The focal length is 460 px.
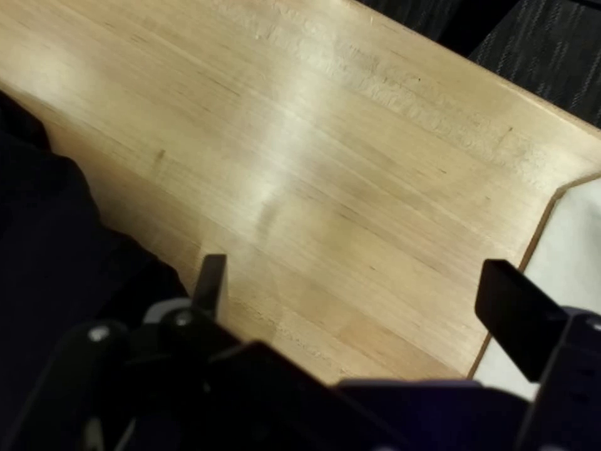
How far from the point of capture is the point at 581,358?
0.327 feet

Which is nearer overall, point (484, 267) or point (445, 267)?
point (484, 267)

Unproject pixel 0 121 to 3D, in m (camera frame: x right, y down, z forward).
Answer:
(-0.210, -0.073, 0.309)

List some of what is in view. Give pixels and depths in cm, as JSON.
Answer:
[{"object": "desk", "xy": [309, 156], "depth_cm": 32.2}]

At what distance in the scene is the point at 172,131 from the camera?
33.5 centimetres

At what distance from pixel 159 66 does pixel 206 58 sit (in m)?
0.04

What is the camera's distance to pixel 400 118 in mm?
312

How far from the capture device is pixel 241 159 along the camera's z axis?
329 mm

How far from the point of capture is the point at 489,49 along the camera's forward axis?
106.0 centimetres

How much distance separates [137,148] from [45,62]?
10.1 cm

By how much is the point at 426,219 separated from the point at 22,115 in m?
0.31

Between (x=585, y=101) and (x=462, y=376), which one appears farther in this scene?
(x=585, y=101)

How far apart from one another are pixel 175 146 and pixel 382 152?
150mm

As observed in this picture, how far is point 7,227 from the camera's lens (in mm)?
294

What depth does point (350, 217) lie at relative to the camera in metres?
0.32

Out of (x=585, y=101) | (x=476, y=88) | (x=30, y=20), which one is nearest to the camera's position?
(x=476, y=88)

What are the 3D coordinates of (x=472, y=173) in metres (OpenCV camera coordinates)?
(0.112, -0.034, 0.310)

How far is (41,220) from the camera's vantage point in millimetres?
295
